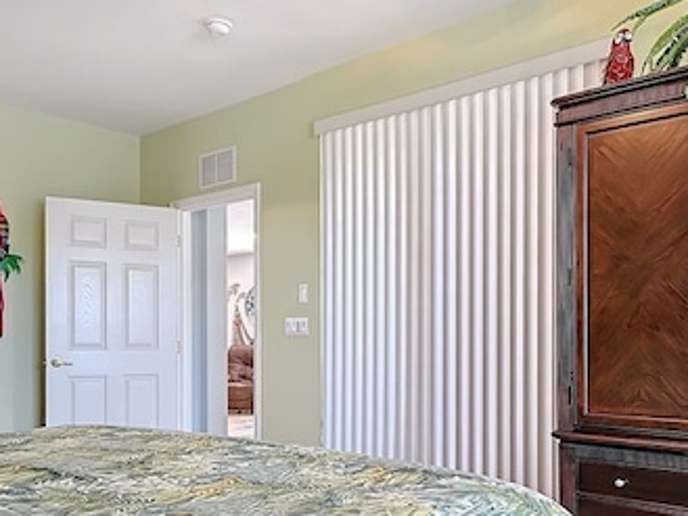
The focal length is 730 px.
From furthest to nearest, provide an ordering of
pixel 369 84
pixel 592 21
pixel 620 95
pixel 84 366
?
1. pixel 84 366
2. pixel 369 84
3. pixel 592 21
4. pixel 620 95

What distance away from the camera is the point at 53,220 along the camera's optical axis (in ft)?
16.0

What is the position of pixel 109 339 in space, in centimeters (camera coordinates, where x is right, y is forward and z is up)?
(-159, 501, -57)

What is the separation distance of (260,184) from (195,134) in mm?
809

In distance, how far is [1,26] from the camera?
379cm

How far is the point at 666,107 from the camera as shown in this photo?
233cm

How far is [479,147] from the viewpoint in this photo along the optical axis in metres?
3.55

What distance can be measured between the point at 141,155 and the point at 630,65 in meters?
4.10

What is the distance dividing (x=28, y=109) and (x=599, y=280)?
13.5 ft

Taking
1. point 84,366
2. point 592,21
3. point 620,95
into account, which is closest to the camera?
point 620,95

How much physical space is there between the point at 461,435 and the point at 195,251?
2.81m

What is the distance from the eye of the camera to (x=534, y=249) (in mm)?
3293

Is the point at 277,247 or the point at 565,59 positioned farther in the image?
the point at 277,247

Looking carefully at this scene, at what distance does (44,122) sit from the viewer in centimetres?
520

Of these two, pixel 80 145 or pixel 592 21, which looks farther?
pixel 80 145

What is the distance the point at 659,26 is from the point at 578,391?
5.10ft

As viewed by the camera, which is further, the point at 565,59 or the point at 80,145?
the point at 80,145

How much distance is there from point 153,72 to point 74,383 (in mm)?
2048

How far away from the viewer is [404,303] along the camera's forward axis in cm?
382

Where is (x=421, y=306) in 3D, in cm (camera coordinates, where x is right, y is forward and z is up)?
(40, 374, -26)

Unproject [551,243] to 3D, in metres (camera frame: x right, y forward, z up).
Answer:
(0.93, 3.23, 0.06)

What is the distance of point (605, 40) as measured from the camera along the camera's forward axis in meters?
3.12

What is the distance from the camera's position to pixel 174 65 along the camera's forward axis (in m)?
4.31
